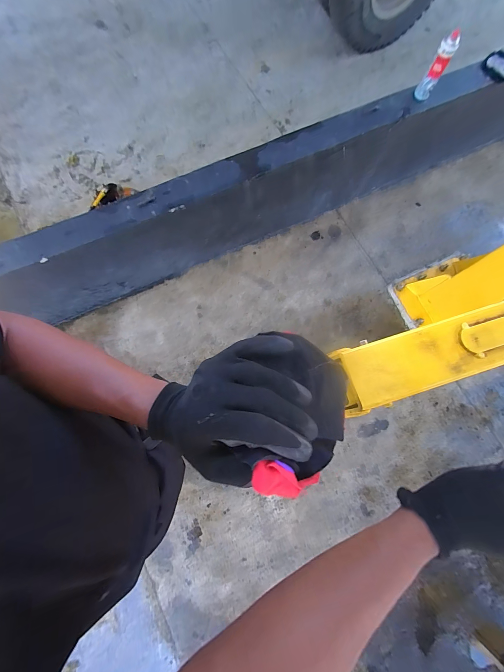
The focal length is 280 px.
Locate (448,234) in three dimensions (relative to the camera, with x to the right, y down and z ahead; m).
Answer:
(1.231, -0.635, 1.761)

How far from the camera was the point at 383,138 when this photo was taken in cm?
137.9

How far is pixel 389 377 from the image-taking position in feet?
1.216

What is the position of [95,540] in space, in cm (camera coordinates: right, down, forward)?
(-17.4, 22.8, 31.3)

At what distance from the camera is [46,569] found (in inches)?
9.45

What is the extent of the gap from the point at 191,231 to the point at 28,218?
1.054m

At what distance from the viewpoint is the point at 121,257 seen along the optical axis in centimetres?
123.7

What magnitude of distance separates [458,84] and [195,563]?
2.609 meters

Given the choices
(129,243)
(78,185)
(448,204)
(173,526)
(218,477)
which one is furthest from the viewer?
(448,204)

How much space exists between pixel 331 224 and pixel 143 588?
209.1 centimetres

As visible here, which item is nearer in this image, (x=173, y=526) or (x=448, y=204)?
(x=173, y=526)

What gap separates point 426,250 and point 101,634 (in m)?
2.525

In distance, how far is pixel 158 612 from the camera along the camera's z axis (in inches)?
48.09

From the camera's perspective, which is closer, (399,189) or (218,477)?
(218,477)

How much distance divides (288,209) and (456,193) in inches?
47.77

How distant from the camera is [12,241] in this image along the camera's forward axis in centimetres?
105.4

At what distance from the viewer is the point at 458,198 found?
1.845 meters

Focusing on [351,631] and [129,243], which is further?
[129,243]

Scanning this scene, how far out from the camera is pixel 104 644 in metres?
1.179

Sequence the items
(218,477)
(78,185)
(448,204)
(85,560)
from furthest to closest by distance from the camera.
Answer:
(448,204), (78,185), (85,560), (218,477)

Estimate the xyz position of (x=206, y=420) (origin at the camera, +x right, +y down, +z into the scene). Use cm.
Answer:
(-3.6, 6.7, 22.4)

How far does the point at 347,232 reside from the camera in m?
1.657

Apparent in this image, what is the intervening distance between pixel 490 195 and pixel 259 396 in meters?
2.484
